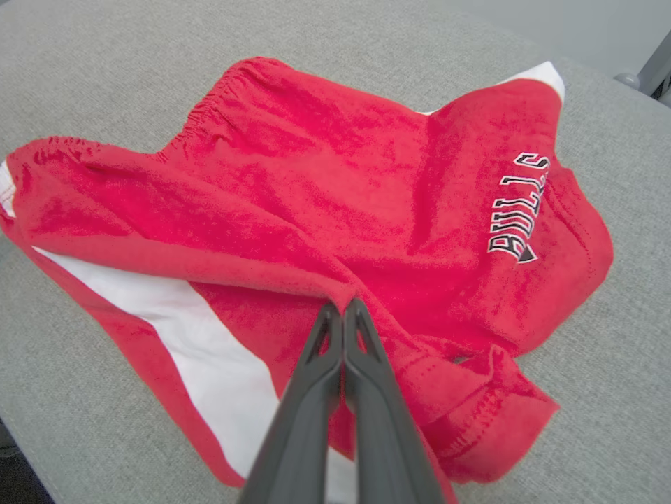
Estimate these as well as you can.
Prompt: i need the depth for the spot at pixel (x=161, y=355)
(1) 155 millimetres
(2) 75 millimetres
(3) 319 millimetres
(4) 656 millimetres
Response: 1

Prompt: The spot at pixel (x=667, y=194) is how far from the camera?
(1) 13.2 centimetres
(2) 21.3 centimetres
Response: 2

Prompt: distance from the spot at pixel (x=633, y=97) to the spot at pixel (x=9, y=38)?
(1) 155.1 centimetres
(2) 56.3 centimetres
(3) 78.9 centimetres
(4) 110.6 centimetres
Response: 2

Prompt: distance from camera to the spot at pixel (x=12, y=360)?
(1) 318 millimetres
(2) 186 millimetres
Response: 2

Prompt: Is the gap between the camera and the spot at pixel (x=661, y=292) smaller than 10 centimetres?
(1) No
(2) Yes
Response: 1

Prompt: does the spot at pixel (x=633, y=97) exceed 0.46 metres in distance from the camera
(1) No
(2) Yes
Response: 1

